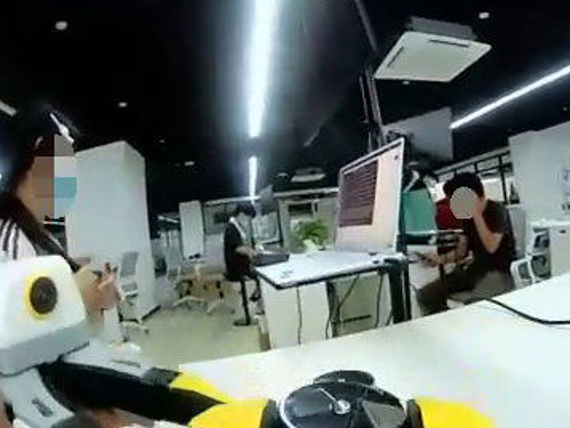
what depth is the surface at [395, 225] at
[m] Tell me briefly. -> Somewhere near 0.65 metres.
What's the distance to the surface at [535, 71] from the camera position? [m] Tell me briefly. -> 3.11 metres from the camera.
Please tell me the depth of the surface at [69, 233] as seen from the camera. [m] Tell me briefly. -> Close to 4.11 metres.
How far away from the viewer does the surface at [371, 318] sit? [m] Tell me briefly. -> Looks like 2.44 metres.
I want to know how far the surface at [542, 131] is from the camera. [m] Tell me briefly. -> Depth: 4.35 metres.
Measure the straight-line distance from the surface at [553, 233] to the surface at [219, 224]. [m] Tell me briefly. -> Around 4.93 metres.
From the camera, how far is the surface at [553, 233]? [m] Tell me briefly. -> Roughly 2.53 metres from the viewpoint.
